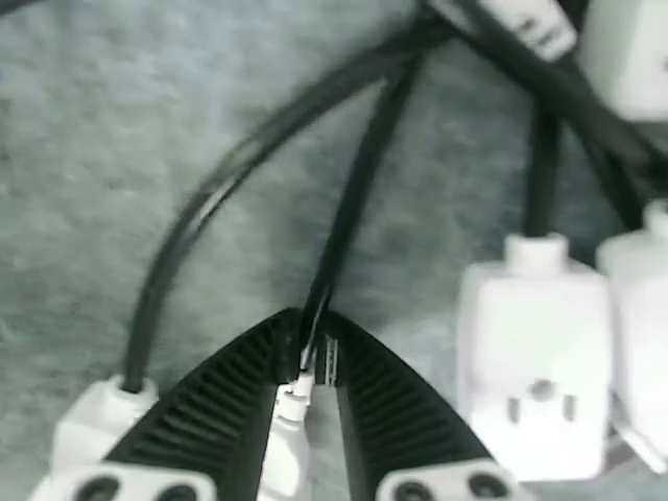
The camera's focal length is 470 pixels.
[request] Is pixel column 17, row 296 more in the foreground than pixel column 315, row 60? Yes or no?
[reply] No
[request] Determine the distance from pixel column 639, row 382 to pixel column 540, row 51. I need it in centimeters. Roughly is fine.
[reply] 7 cm
[request] With pixel column 540, row 51 as zero, what's the depth of pixel column 639, row 382 in centimeters? Roughly is fine.
[reply] 2 cm
[request] Roughly how far is pixel column 315, row 60 from pixel column 569, row 266 in the actual scene in centimeters? Roughly is fine.
[reply] 7 cm
[request] Calculate the distance from pixel column 496, row 394 to pixel column 17, row 296. I need it in centimeters. Roughly is fine.
[reply] 12 cm
[request] If I'm looking through this camera, how far away is pixel column 569, row 266 in centimeters? Roughly is fine.
[reply] 10 cm
